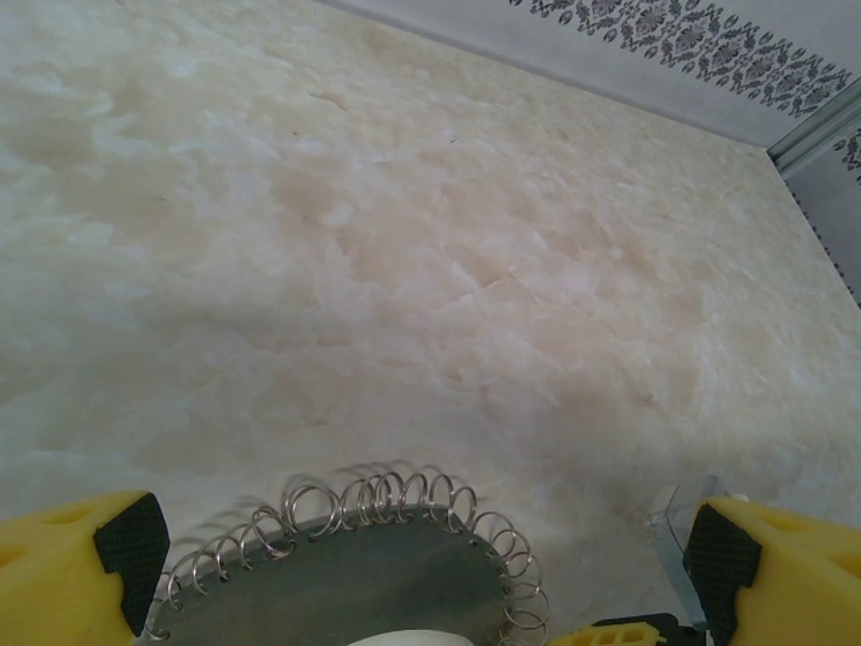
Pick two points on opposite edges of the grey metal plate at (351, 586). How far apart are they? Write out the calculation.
Real size ≈ 14.5 cm
Edge pixels: (201, 579), (507, 579)
Apparent size = 507 - 201 = 306 px
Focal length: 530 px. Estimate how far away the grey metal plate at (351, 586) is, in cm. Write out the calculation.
Depth = focal length * real size / apparent size = 530 * 14.5 / 306 = 25.1 cm
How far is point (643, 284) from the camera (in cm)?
43.3
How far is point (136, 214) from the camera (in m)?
0.276
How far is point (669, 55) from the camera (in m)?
0.576
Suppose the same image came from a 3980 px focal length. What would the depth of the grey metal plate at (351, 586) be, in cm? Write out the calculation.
Depth = focal length * real size / apparent size = 3980 * 14.5 / 306 = 188.6 cm
